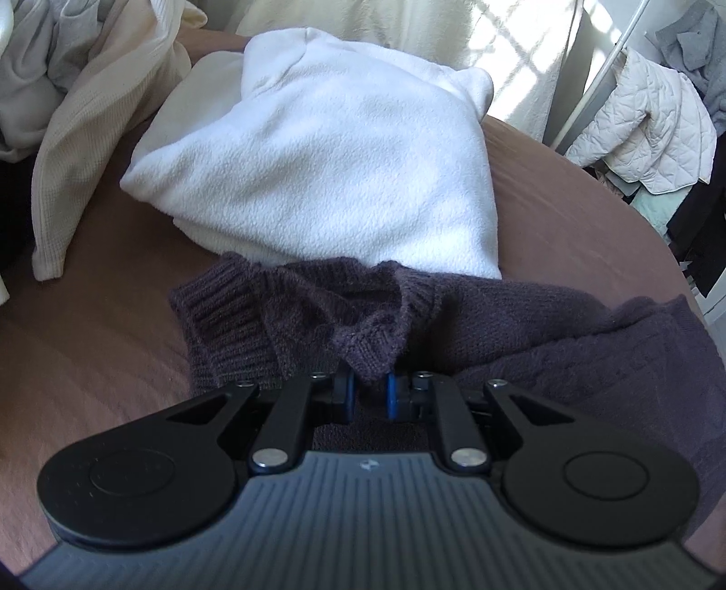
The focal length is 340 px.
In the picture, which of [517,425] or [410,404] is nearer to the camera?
[517,425]

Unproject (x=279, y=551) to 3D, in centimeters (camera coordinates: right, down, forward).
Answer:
(-1.3, 4.0, 4.0)

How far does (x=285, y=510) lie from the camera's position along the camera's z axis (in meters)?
0.05

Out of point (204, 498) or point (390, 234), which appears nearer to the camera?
point (204, 498)

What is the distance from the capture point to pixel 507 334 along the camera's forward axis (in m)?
0.18

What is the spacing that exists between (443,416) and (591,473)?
0.04 metres

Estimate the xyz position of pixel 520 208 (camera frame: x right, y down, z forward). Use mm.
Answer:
(201, -102, 402)

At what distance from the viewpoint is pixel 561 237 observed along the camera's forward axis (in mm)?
402

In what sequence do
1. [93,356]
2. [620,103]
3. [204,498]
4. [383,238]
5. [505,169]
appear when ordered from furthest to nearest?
1. [620,103]
2. [505,169]
3. [383,238]
4. [93,356]
5. [204,498]

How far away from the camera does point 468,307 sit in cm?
17.6

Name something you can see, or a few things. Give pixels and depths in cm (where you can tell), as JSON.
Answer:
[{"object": "quilted white jacket", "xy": [645, 123]}, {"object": "round brown table", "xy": [114, 327]}, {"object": "purple sweater", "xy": [522, 327], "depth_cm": 18.6}, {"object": "folded white fleece", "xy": [327, 150]}, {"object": "cream waffle-knit garment", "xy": [91, 136]}]

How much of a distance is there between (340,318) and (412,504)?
10.4 cm

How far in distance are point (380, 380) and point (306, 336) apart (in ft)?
0.13

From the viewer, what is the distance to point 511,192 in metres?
0.42

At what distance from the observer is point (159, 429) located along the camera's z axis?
0.211ft

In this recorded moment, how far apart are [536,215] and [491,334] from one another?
1.004 ft

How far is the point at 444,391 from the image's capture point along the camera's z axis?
94mm

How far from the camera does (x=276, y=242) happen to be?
19.1 centimetres
